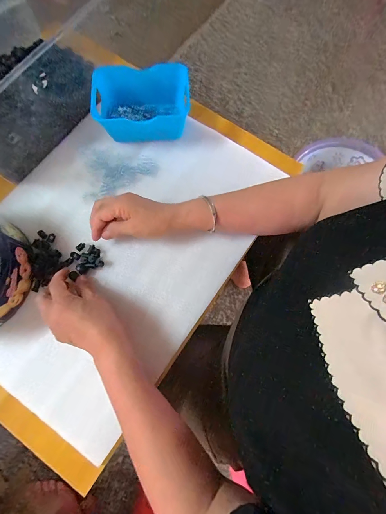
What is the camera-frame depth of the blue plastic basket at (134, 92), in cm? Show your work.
Opposite edges: (90, 102), (190, 102)
Real size across the view ≈ 16.9 cm
Apparent size = 190 − 90 = 100 px
Focal length ≈ 260 px
Depth = focal length × real size ÷ apparent size = 260 × 16.9 ÷ 100 = 43.9 cm
